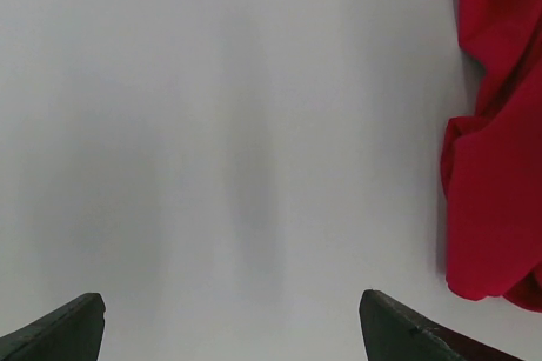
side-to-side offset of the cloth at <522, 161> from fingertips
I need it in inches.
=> About 7.3 inches to the right, I think.
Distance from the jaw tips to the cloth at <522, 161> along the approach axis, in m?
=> About 0.146 meters.
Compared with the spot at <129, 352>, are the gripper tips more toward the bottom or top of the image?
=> The gripper tips are nearer the top of the image than the spot at <129, 352>.
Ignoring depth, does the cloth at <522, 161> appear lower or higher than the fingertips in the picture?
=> The cloth at <522, 161> is higher in the picture.
